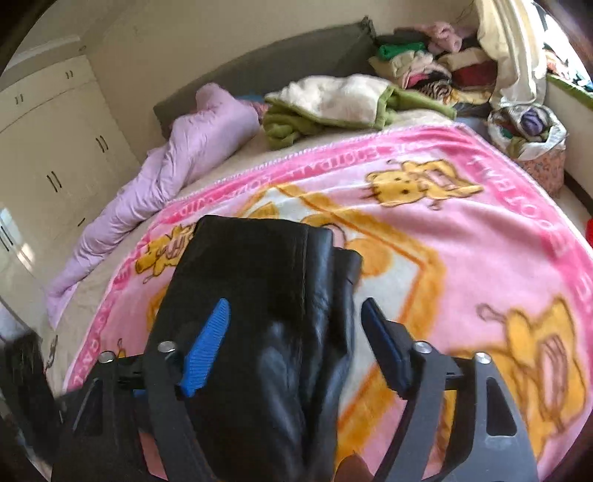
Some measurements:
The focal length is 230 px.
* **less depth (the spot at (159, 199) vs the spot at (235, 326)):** The spot at (235, 326)
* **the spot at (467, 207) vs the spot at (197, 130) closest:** The spot at (467, 207)
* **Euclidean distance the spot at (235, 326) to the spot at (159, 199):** 0.851 m
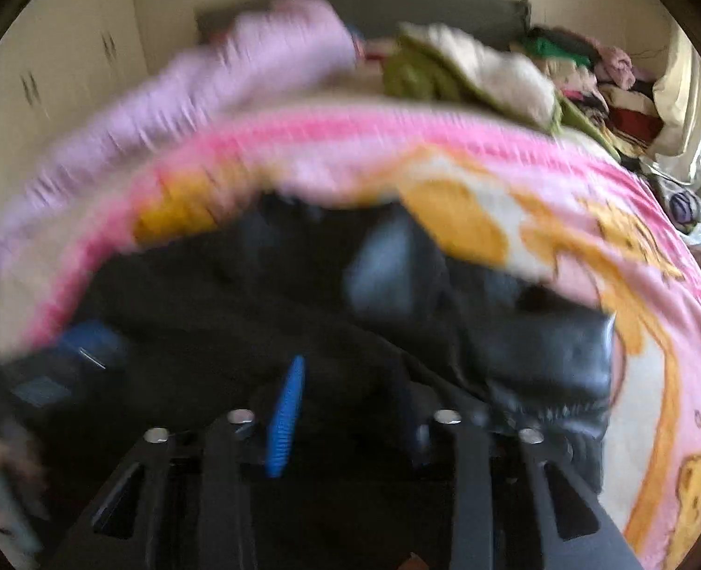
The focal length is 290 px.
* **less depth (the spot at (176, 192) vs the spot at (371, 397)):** The spot at (371, 397)
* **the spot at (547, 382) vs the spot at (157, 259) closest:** The spot at (547, 382)
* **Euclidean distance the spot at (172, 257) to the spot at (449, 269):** 0.212 m
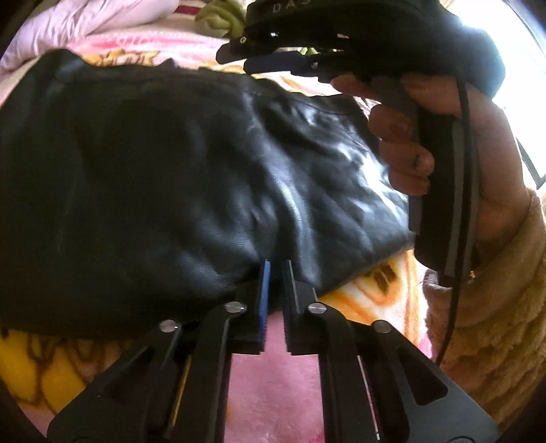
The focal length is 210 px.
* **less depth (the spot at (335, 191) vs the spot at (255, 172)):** The spot at (255, 172)
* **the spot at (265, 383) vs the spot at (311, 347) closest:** The spot at (311, 347)
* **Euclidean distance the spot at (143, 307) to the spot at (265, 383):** 0.078 m
